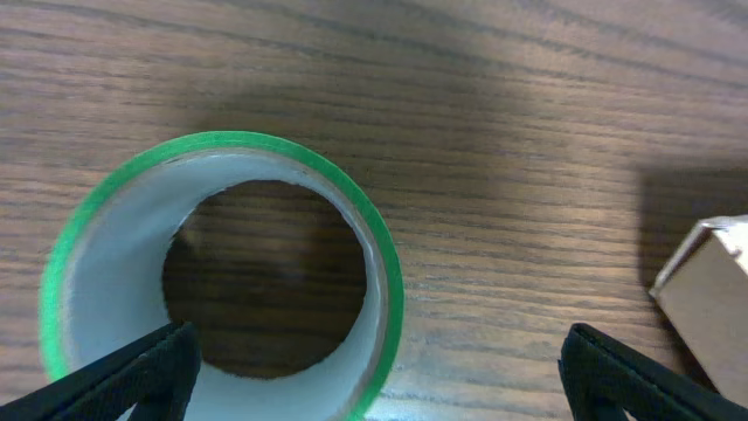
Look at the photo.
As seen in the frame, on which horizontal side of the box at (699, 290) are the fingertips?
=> left
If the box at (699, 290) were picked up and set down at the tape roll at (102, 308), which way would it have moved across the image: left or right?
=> left
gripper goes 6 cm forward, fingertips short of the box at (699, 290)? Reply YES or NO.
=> NO
